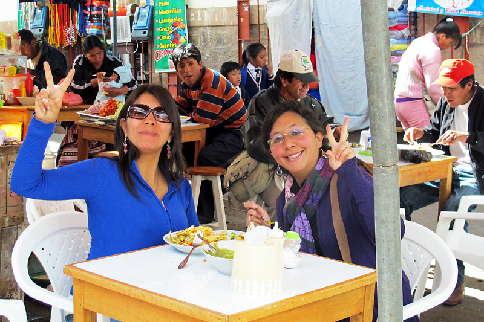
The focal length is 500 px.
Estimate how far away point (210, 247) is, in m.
1.74
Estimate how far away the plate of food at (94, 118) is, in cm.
480.5
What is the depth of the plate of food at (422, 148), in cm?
401.2
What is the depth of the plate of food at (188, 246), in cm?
200.6
